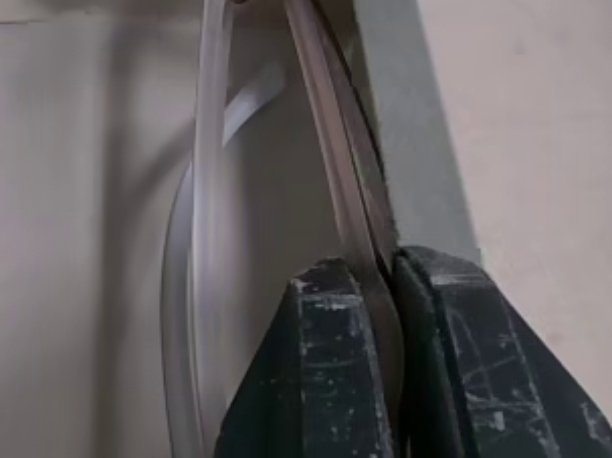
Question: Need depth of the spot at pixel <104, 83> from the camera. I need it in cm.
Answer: 14 cm

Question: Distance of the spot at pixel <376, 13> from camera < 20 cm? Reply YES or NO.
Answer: YES

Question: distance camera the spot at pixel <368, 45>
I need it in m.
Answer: 0.11 m

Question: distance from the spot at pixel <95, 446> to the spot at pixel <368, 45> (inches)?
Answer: 3 in

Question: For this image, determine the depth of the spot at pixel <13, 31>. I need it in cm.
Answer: 14 cm

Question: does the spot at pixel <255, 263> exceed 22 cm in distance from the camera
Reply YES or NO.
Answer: NO

